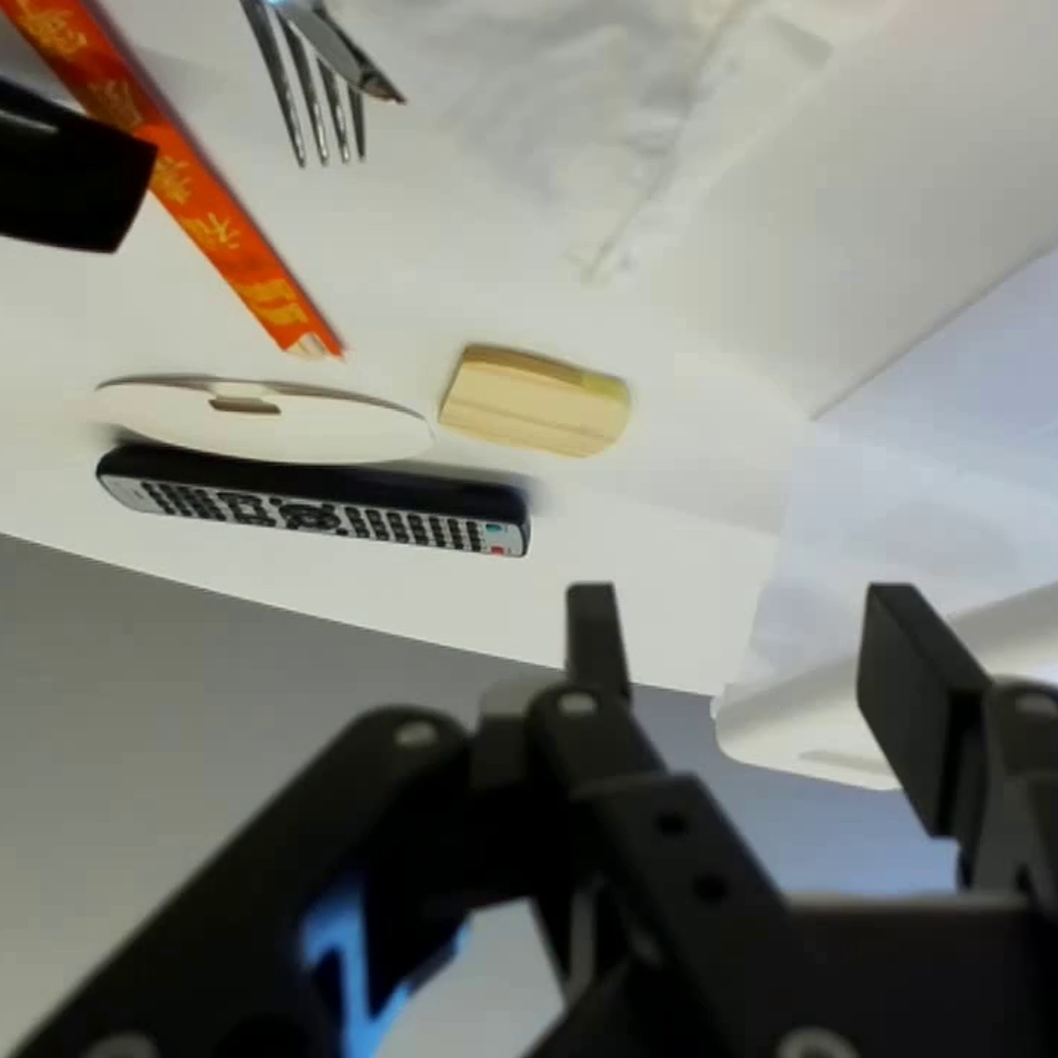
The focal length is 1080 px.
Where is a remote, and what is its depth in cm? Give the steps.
Pixel: (312, 507)
Edge pixels: (95, 474), (529, 522)
Size in pixels = √((529 − 95)² + (522 − 474)²) = 437 px
Actual size ≈ 20.1 cm
Depth = focal length × actual size ÷ size in pixels = 1080 × 20.1 ÷ 437 = 49.7 cm
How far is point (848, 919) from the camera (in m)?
0.094
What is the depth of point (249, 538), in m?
0.597
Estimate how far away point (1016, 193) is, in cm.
27.0
